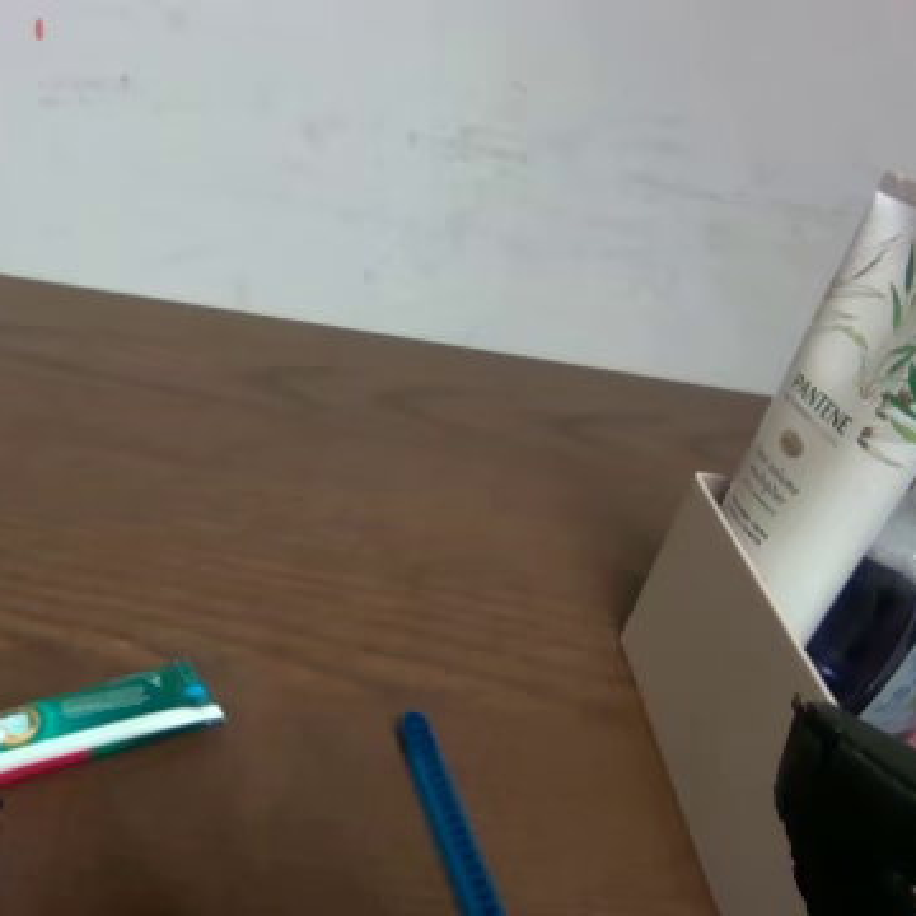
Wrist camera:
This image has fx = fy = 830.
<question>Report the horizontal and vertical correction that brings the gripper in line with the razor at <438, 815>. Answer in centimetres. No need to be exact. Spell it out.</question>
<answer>right by two centimetres / down by fifteen centimetres</answer>
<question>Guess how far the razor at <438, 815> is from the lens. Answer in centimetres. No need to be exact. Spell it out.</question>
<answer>twenty-seven centimetres</answer>
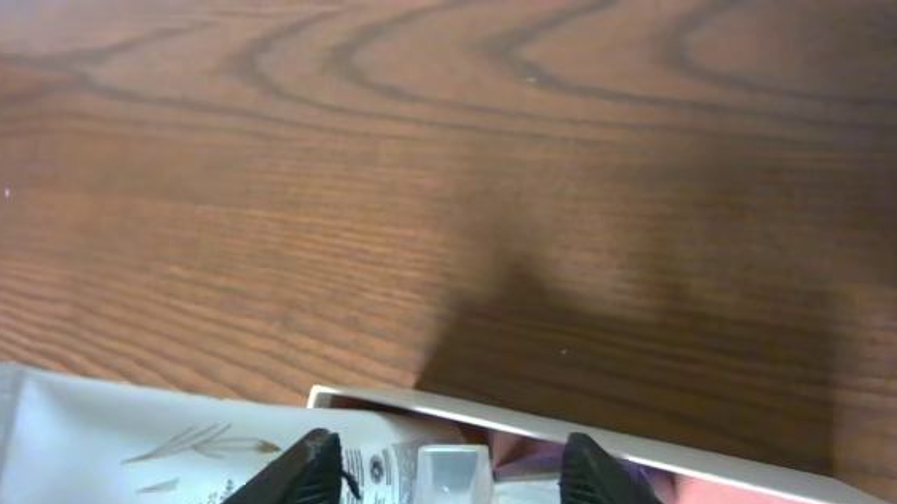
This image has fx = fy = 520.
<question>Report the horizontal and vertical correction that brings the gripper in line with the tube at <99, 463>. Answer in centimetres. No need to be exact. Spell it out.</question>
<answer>left by six centimetres / up by one centimetre</answer>
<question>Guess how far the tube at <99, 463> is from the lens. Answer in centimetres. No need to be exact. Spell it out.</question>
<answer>nine centimetres</answer>
